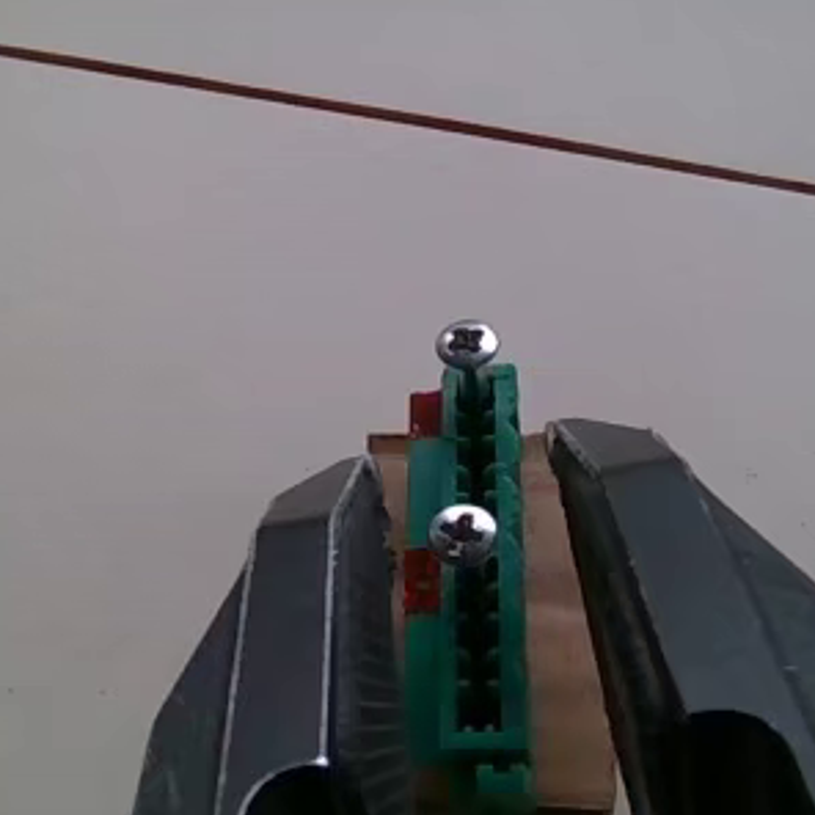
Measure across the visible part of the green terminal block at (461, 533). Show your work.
Real span ≈ 4.4 cm
Opposite edges: (455, 369), (472, 809)
Apparent span = √((472 − 455)² + (809 − 369)²) = 440 px
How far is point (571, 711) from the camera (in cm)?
10.3
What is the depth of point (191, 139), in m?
0.159
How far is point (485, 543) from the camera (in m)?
0.094
